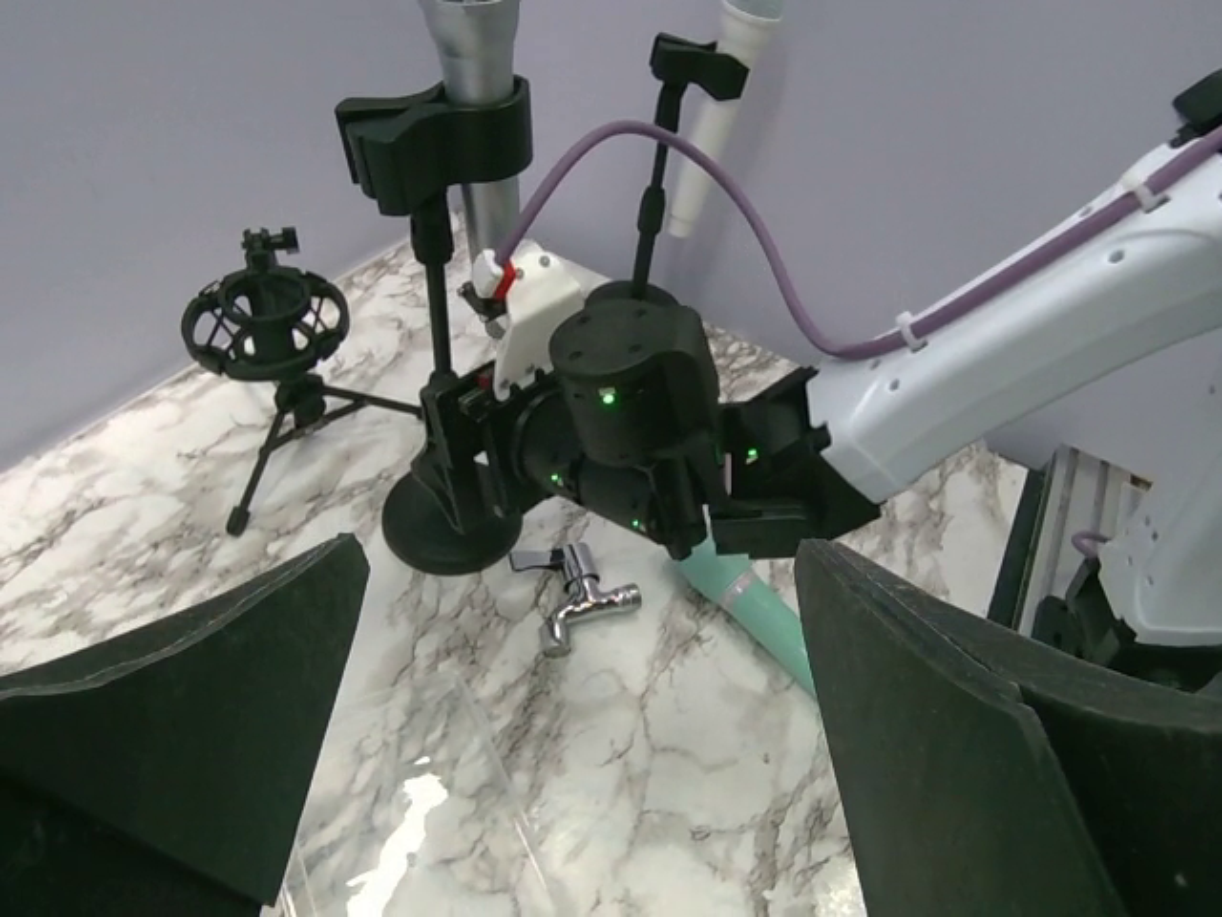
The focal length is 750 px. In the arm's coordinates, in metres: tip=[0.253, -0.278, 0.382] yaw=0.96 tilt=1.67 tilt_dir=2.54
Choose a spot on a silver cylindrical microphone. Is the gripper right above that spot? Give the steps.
Silver cylindrical microphone: pixel (472, 33)
Going straight down, the gripper lands: below the picture
Error right in the picture: about -0.063 m
Error up in the picture: about 0.294 m
Picture right, in the arm's axes = (cos(yaw), sin(yaw)) = (cos(0.96), sin(0.96)) = (0.574, 0.819)
Picture up, in the arm's axes = (-sin(yaw), cos(yaw)) = (-0.819, 0.574)
Move = error right * picture right + error up * picture up = -0.063 * (0.574, 0.819) + 0.294 * (-0.819, 0.574) = (-0.277, 0.117) m
Goal = tip + move = (0.253, -0.278) + (-0.277, 0.117) = (-0.024, -0.161) m
Distance to move = sqrt((-0.277)^2 + 0.117^2) = 0.301 m
Lined up (within 0.02 m)? 0.301 >= 0.02, so no
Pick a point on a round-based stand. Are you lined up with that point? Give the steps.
Round-based stand: pixel (417, 530)
Going straight down, the gripper lands: below the picture
Error right in the picture: about -0.113 m
Error up in the picture: about 0.281 m
Picture right, in the arm's axes = (cos(yaw), sin(yaw)) = (cos(0.96), sin(0.96)) = (0.574, 0.819)
Picture up, in the arm's axes = (-sin(yaw), cos(yaw)) = (-0.819, 0.574)
Move = error right * picture right + error up * picture up = -0.113 * (0.574, 0.819) + 0.281 * (-0.819, 0.574) = (-0.295, 0.069) m
Goal = tip + move = (0.253, -0.278) + (-0.295, 0.069) = (-0.042, -0.209) m
Distance to move = sqrt((-0.295)^2 + 0.069^2) = 0.303 m
Lined up (within 0.02 m)? 0.303 >= 0.02, so no
